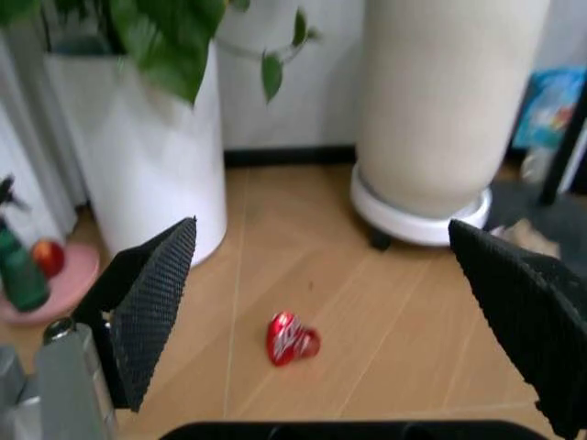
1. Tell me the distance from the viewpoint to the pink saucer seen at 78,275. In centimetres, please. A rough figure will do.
I'd say 75 centimetres.
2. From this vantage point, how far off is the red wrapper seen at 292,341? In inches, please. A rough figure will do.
The camera is 24 inches from the red wrapper seen at 292,341.
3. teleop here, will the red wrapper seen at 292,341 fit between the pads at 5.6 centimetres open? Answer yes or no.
no
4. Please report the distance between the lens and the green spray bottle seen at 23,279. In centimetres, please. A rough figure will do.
It's 66 centimetres away.
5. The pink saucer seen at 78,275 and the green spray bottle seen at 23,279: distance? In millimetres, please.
Approximately 110 millimetres.
